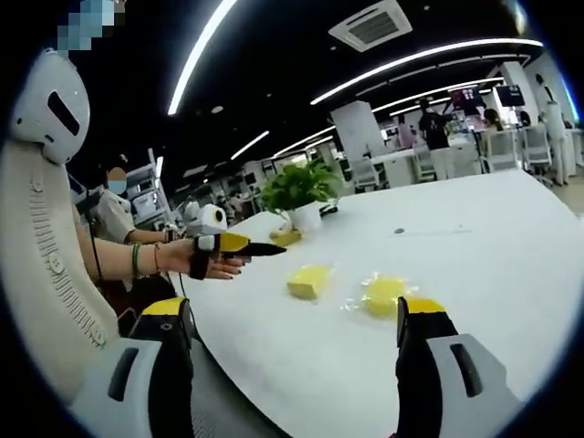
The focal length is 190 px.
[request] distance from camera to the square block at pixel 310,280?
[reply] 43.7 centimeters.
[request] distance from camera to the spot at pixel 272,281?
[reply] 58.3 centimeters.
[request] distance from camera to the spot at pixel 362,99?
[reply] 513.0 centimeters.
